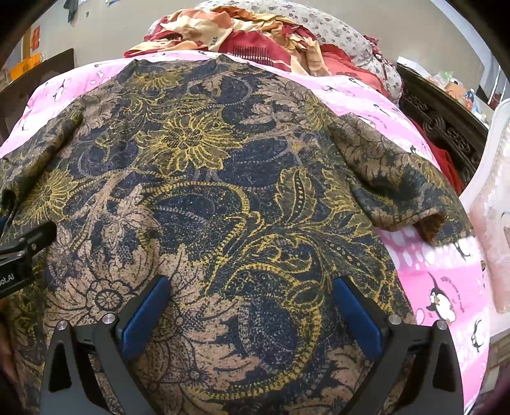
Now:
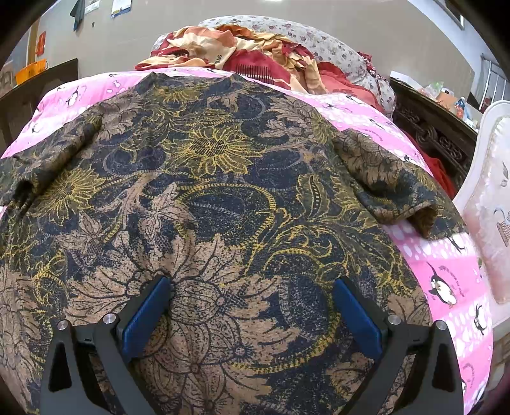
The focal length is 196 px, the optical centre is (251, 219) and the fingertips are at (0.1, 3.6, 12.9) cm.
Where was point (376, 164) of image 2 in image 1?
[378, 156]
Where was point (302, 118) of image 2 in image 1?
[294, 102]
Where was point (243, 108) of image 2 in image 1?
[227, 92]
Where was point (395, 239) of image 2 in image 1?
[394, 245]
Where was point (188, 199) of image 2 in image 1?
[153, 203]
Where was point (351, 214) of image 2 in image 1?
[341, 218]
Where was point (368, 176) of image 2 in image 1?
[368, 169]
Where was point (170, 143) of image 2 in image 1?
[144, 135]
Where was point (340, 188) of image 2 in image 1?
[332, 185]
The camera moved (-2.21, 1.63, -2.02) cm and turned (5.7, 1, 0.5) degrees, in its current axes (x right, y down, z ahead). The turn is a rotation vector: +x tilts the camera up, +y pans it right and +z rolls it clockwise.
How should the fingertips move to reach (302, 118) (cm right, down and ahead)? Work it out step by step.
Match in image 1: (294, 102)
Lens distortion: noticeable, but triangulation still works here
Corrected for the turn = (294, 102) rotated by (-5.7, -1, -0.5) degrees = (287, 127)
Shift in x = 287 - 302 = -15 px
Pixels from centre = 287 - 251 = 36 px
Depth = (focal length * move right - pixels from centre * move ahead) / shift = (196 * (-2.21) - 36 * (-2.02)) / (-15) = (-433.16 - (-72.72)) / (-15) = -360.44 / (-15) = 24.0 cm
Right of the camera: about 7.0 cm
Down from the camera: about -14.0 cm
From the fingertips = (right, down, depth) - fingertips = (7.0, -14.0, 24.0) - (0.1, 3.6, 12.9) = (6.9, -17.6, 11.1) cm
Would closing now pinch that exact spot? no
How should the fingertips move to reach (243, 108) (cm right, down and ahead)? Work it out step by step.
Match in image 1: (227, 92)
Lens distortion: too large to triangulate
Depth: about 22.2 cm
Right of the camera: about -1.0 cm
Down from the camera: about -14.2 cm
From the fingertips = (right, down, depth) - fingertips = (-1.0, -14.2, 22.2) - (0.1, 3.6, 12.9) = (-1.1, -17.8, 9.3) cm
Would closing now pinch that exact spot? no
